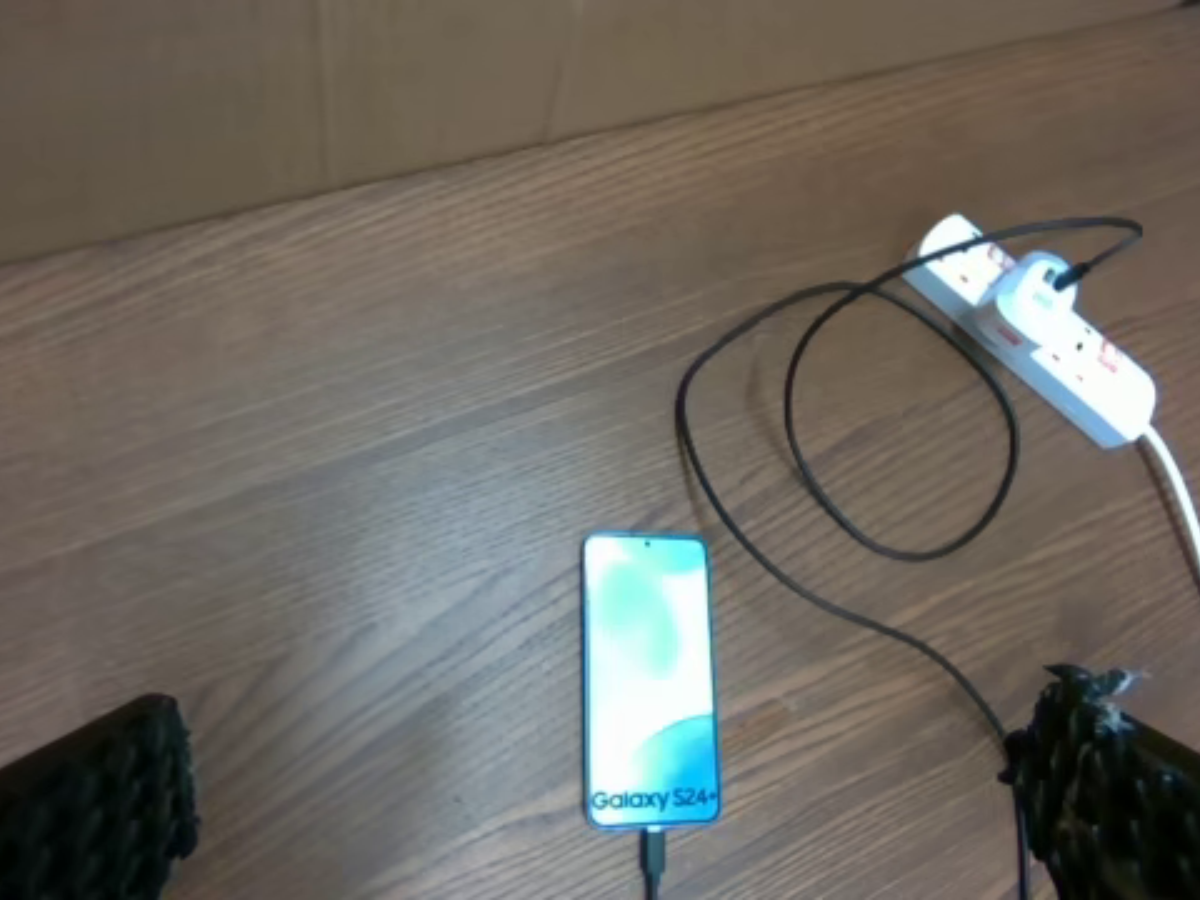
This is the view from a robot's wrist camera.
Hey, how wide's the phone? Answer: approximately 7.4 centimetres
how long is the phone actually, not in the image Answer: approximately 15.6 centimetres
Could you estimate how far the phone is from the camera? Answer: approximately 44.3 centimetres
